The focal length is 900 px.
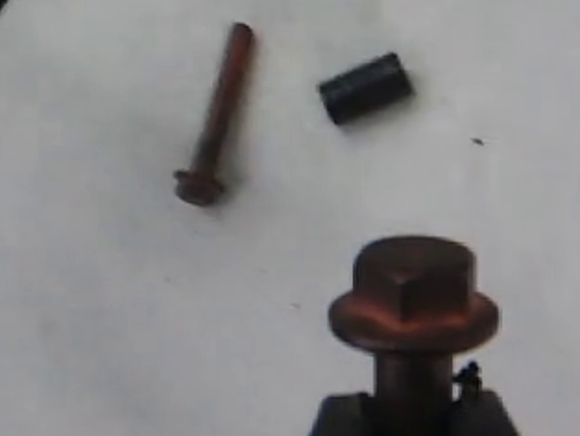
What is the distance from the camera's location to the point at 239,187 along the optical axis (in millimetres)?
365

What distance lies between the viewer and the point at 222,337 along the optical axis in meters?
0.35

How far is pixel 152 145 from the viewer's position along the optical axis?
0.38m

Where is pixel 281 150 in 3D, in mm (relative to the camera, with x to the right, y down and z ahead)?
(-3, -27, 363)

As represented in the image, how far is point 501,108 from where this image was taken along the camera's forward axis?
0.34 m

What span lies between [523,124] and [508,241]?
0.05 metres

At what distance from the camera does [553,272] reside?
1.078 ft

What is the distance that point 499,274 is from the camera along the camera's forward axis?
0.33 m

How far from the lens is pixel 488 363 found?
32.8 centimetres

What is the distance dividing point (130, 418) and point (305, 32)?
0.541 ft

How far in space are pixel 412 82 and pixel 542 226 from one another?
0.08m

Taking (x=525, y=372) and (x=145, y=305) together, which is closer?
(x=525, y=372)

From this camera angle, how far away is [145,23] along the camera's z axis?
388 mm

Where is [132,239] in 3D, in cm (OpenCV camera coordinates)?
(-6.2, 0.8, 37.1)

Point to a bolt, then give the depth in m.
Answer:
(412,313), 0.099 m

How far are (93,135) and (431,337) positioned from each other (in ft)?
1.00
